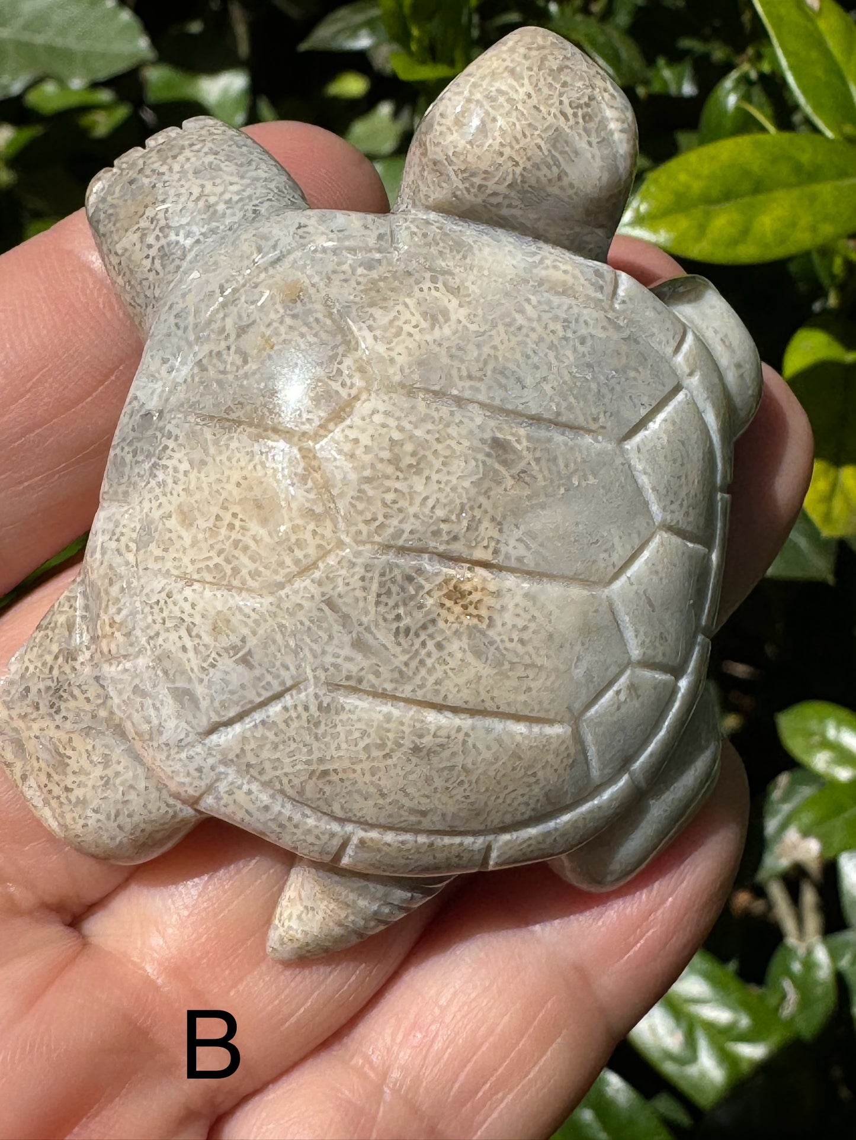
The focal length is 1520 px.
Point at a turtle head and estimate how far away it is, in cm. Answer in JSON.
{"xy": [529, 146], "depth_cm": 11.2}
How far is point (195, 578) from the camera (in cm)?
10.6
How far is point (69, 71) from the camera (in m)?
0.134
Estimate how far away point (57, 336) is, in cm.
12.8
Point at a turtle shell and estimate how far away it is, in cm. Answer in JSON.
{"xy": [411, 539], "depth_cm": 10.5}
